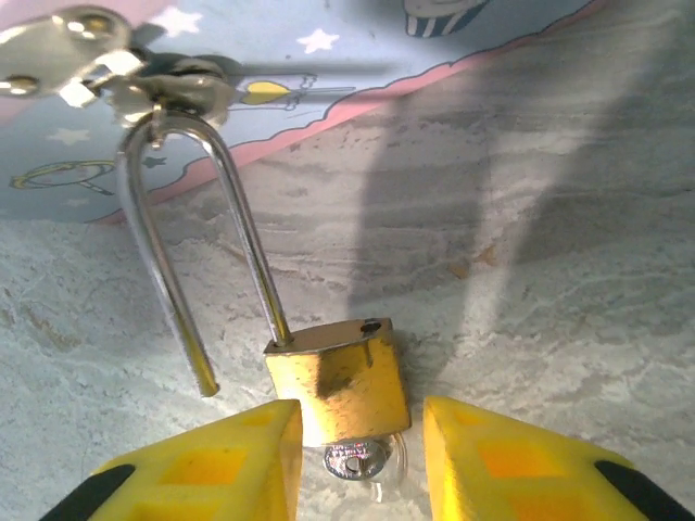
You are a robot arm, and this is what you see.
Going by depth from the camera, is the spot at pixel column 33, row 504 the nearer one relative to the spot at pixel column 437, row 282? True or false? False
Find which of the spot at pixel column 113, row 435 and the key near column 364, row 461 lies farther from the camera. The spot at pixel column 113, row 435
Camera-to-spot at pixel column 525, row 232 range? 3.7 inches
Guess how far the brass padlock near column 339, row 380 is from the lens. 3.7 inches
